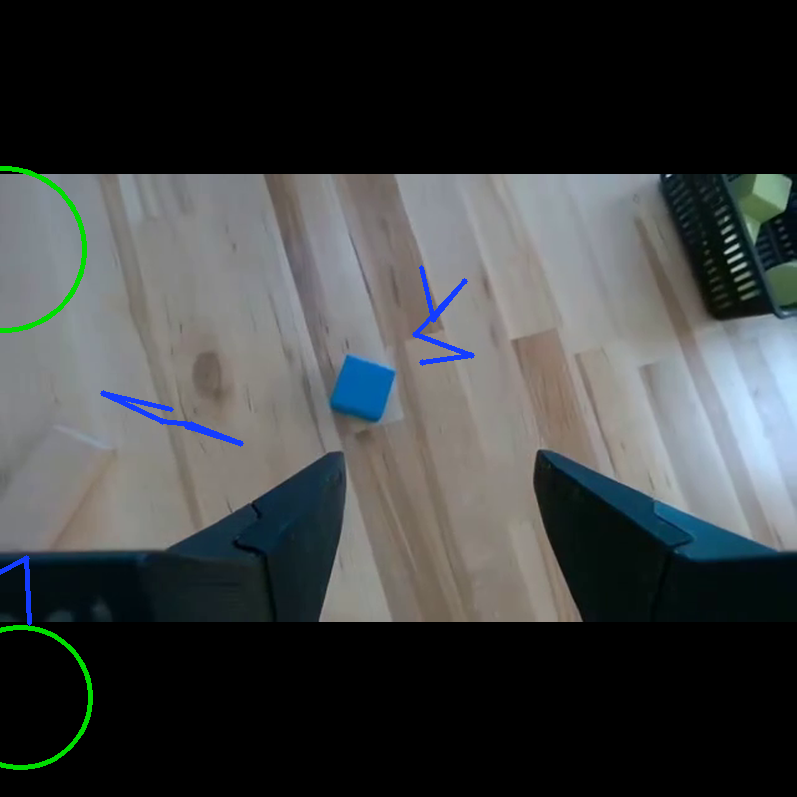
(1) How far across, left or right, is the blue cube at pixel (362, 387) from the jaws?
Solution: 36 mm to the left
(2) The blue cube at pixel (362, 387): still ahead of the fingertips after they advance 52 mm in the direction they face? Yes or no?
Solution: Yes
